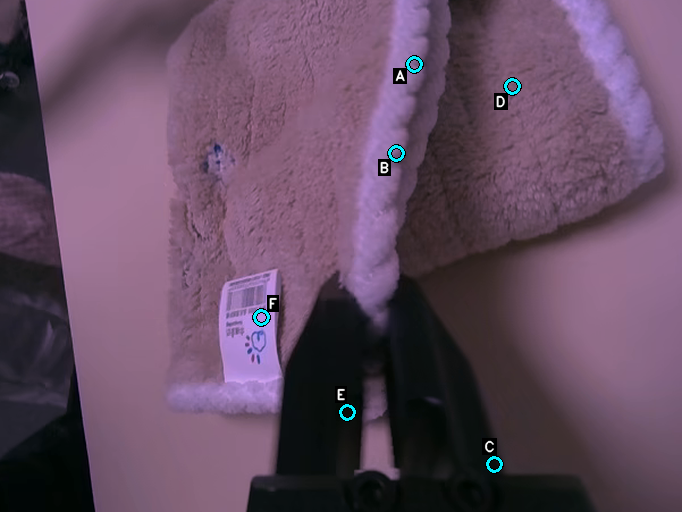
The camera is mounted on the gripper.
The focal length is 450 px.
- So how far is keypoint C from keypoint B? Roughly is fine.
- about 8 centimetres
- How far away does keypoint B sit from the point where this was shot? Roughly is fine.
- about 12 centimetres
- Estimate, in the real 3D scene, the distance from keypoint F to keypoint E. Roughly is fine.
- about 8 centimetres
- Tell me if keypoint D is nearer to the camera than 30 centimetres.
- yes
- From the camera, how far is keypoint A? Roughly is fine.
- about 12 centimetres
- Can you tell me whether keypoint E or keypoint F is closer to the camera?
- keypoint E
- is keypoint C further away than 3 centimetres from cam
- yes
